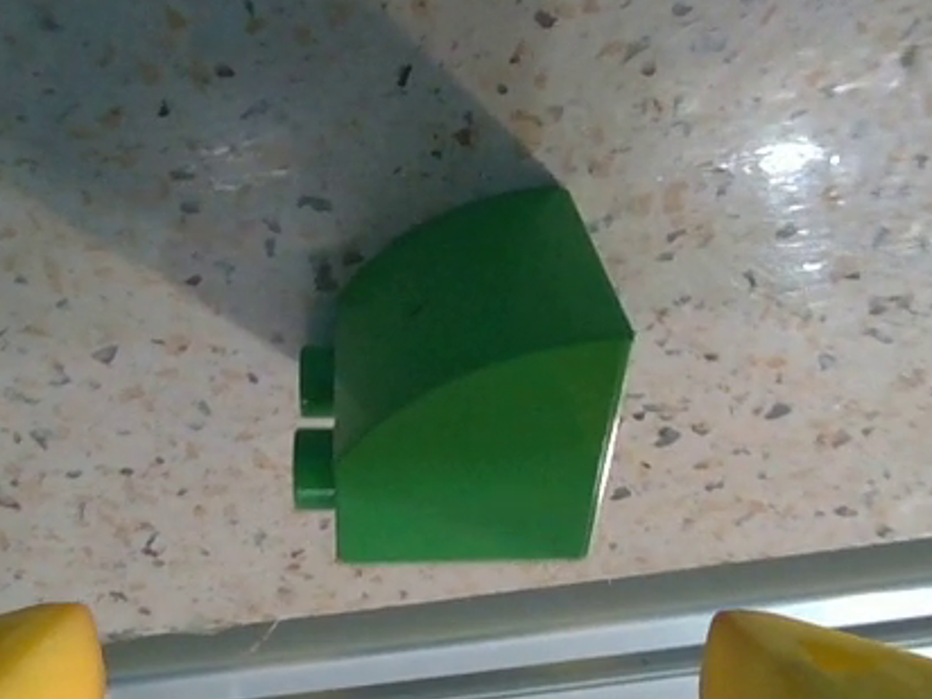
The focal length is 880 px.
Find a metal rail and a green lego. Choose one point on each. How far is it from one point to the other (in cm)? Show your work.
Metal rail: at (568, 697), depth ≈ 16.6 cm
Green lego: at (467, 383), depth ≈ 8.5 cm
Gap in the image plane ≈ 6.9 cm
Depth gap = 16.6 - 8.5 = 8.1 cm
Straight-line distance = √(gap in the image plane² + depth gap²) = √(6.9² + 8.1²) = 10.6 cm
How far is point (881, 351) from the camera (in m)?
0.124
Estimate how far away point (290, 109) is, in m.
0.100
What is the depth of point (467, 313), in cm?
9.2
